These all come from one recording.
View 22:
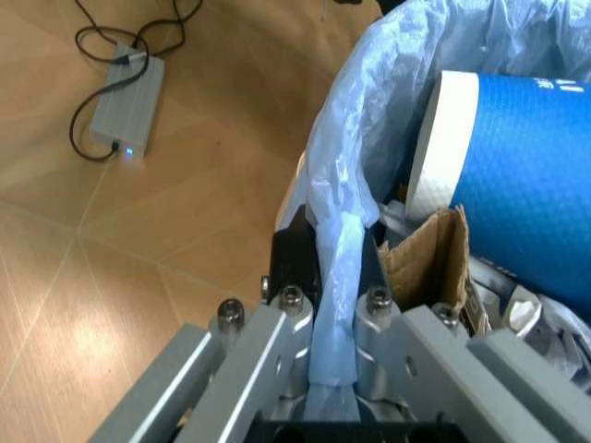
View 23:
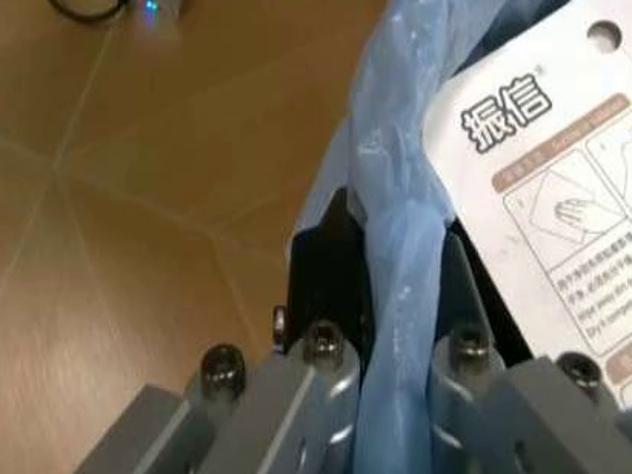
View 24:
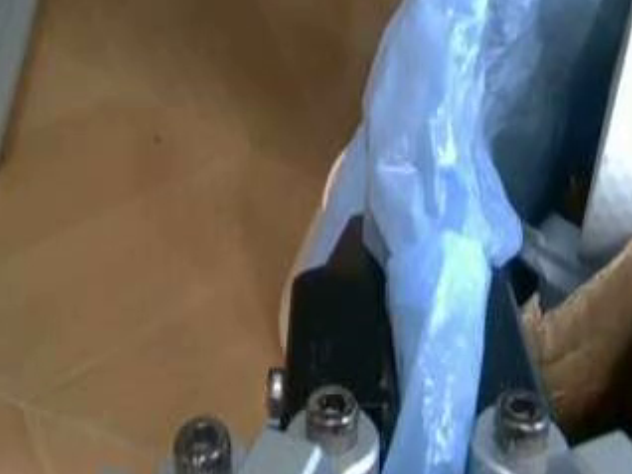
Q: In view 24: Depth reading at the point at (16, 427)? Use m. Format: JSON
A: {"value_m": 0.785}
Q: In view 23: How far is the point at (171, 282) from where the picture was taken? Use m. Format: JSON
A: {"value_m": 0.608}
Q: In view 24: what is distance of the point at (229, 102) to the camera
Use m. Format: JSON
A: {"value_m": 1.059}
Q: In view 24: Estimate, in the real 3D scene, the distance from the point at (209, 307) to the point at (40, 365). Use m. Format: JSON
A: {"value_m": 0.228}
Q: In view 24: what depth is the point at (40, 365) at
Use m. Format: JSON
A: {"value_m": 0.818}
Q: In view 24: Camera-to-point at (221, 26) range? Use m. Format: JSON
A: {"value_m": 1.106}
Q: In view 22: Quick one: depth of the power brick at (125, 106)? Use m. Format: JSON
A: {"value_m": 0.839}
